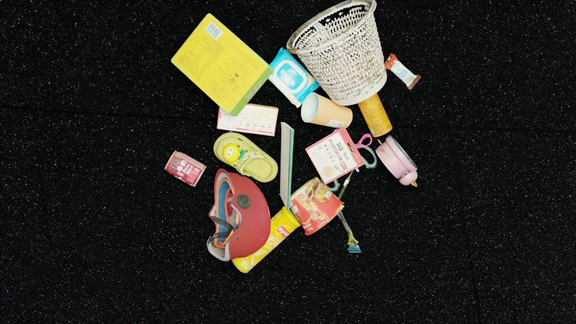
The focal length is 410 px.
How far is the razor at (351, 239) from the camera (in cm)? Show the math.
Edges: (341, 211), (354, 253)
Real size parallel to the image plane ≈ 12.7 cm
Apparent size = √((354 - 341)² + (253 - 211)²) = 44 px
Depth = focal length × real size / apparent size = 410 × 12.7 / 44 = 118.3 cm
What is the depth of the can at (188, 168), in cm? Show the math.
Edges: (169, 159), (200, 177)
Real size parallel to the image plane ≈ 9.9 cm
Apparent size = √((200 - 169)² + (177 - 159)²) = 36 px
Depth = focal length × real size / apparent size = 410 × 9.9 / 36 = 112.8 cm
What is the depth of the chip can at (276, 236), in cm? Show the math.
Edges: (238, 269), (293, 214)
Real size parallel to the image plane ≈ 22.2 cm
Apparent size = √((293 - 238)² + (269 - 214)²) = 78 px
Depth = focal length × real size / apparent size = 410 × 22.2 / 78 = 116.7 cm
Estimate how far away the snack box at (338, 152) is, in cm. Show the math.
Edges: (314, 167), (355, 144)
Real size parallel to the image plane ≈ 12.5 cm
Apparent size = √((355 - 314)² + (167 - 144)²) = 47 px
Depth = focal length × real size / apparent size = 410 × 12.5 / 47 = 109.0 cm
